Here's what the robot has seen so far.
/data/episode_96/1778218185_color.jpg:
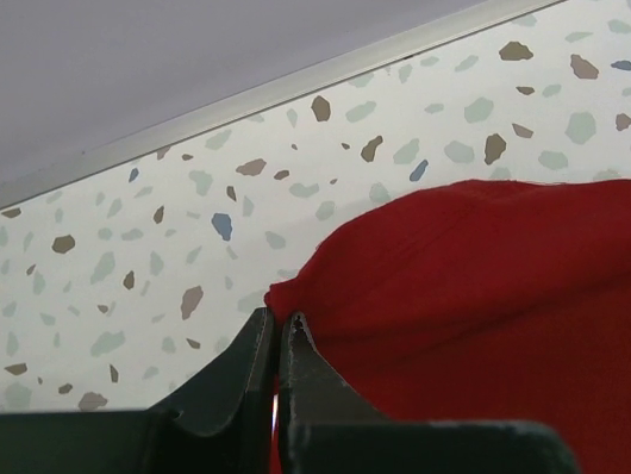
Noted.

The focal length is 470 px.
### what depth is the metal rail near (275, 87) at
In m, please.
0.33 metres

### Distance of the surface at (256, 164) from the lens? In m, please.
0.31 metres

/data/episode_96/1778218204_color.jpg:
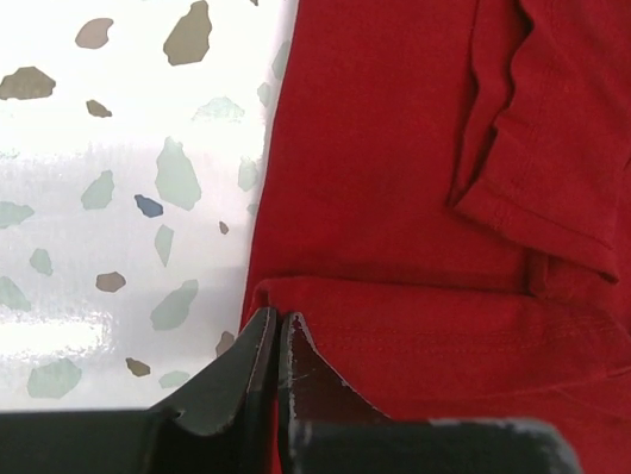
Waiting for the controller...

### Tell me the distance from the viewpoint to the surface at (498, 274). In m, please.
0.20 metres

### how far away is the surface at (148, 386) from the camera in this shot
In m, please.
0.18 metres

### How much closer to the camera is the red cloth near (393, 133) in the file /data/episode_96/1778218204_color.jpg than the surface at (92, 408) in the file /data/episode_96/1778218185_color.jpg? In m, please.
0.11 metres

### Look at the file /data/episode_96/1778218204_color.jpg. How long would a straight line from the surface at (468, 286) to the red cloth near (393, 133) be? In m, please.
0.07 metres

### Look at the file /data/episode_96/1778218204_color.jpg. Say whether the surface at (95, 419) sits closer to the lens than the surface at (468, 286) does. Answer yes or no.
yes

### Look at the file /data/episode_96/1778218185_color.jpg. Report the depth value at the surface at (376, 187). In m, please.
0.29 metres

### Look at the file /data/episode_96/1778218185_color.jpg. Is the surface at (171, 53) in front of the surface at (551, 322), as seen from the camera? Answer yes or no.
no

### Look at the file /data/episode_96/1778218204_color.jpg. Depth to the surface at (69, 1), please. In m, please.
0.16 metres

